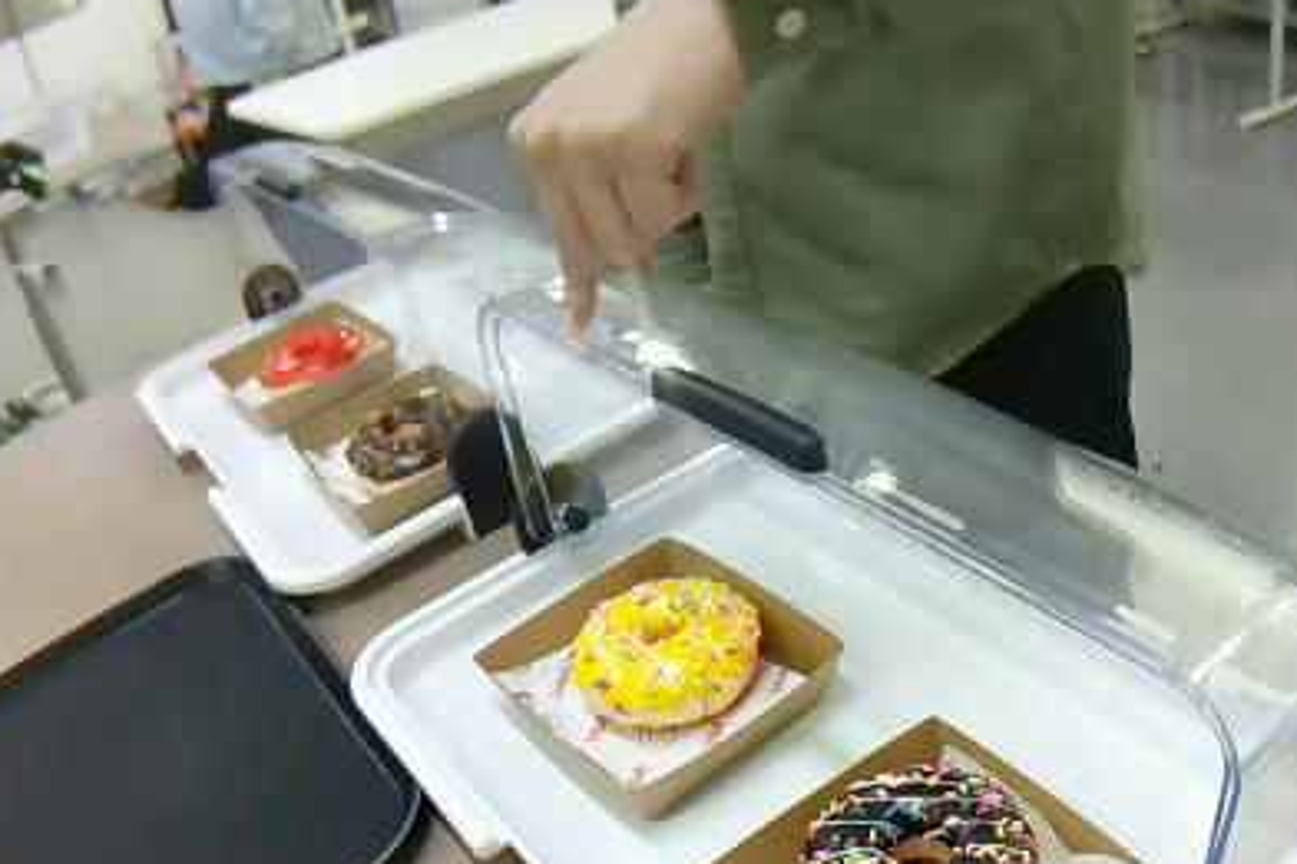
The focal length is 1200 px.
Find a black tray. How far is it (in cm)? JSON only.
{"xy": [163, 789], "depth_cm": 60.8}
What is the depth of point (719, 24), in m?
0.43
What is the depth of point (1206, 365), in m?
2.22
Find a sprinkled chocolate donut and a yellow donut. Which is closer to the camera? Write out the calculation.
Sprinkled chocolate donut: at (921, 862), depth ≈ 44.5 cm
Yellow donut: at (663, 650), depth ≈ 56.5 cm
Comparison: 44.5 < 56.5
Closer: sprinkled chocolate donut
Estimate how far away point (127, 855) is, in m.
0.57
